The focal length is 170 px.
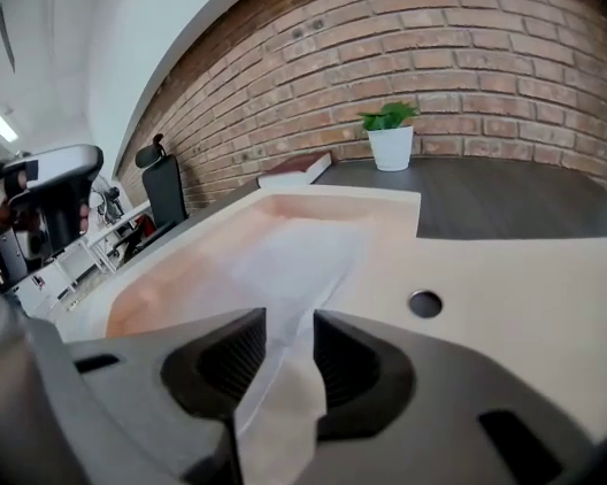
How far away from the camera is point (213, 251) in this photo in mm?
203

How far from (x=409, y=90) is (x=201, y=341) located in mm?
608

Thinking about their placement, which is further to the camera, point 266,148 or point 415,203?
point 266,148

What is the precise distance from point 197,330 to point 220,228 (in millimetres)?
154

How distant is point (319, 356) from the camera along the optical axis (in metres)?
0.103

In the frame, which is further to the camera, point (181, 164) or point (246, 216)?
point (181, 164)

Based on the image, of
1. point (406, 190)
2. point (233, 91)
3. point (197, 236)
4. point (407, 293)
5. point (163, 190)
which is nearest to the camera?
point (407, 293)

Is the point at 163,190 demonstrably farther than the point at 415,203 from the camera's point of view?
Yes

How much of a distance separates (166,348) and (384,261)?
179mm

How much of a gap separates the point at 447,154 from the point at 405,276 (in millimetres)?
478

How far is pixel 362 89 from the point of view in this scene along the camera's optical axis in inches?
14.51

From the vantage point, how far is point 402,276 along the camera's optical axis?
146 millimetres

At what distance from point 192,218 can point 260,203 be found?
33.5 cm

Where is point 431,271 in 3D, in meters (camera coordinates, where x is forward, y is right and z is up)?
(0.137, 0.115, -0.028)

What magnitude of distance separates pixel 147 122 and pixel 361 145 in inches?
61.19

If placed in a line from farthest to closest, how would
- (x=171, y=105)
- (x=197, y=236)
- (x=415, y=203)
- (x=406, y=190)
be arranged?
(x=171, y=105) > (x=406, y=190) > (x=197, y=236) > (x=415, y=203)

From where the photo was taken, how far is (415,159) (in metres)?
0.406

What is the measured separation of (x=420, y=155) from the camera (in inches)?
16.31

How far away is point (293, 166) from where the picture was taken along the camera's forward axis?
1.488 ft

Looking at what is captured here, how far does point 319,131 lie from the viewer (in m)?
0.505

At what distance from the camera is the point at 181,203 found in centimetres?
89.8

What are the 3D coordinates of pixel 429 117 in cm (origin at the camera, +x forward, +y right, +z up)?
(34.2, 34.7, 32.7)

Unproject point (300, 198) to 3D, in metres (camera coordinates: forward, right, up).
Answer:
(0.233, -0.004, 0.061)
